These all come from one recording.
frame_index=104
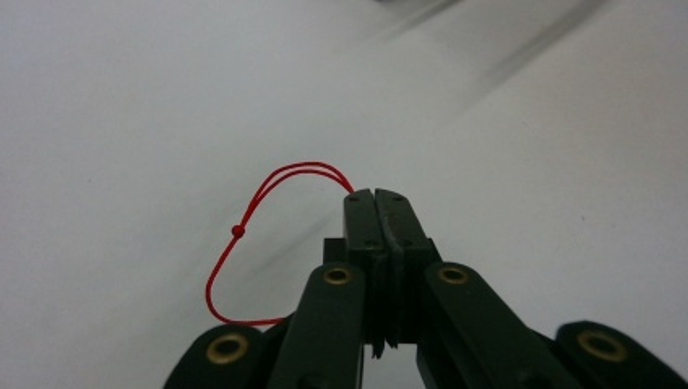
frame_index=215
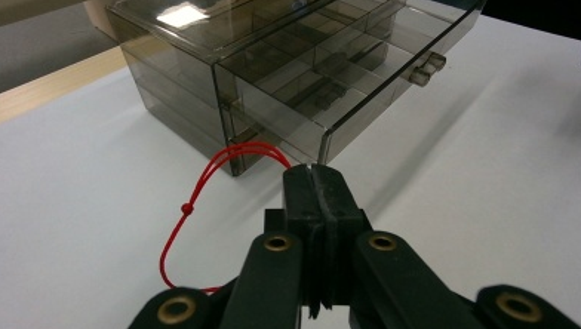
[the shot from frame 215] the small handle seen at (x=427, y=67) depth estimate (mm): 222
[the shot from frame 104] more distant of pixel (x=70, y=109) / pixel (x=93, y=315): pixel (x=70, y=109)
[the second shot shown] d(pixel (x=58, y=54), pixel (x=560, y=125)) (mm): 2268
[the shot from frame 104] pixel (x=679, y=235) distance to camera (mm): 161
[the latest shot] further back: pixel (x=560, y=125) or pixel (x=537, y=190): pixel (x=560, y=125)
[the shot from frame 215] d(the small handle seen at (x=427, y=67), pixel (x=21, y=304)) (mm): 308
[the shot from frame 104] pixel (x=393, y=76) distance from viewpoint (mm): 212
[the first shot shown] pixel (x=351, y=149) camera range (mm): 184
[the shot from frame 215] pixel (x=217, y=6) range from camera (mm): 272
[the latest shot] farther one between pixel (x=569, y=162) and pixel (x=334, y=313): pixel (x=569, y=162)
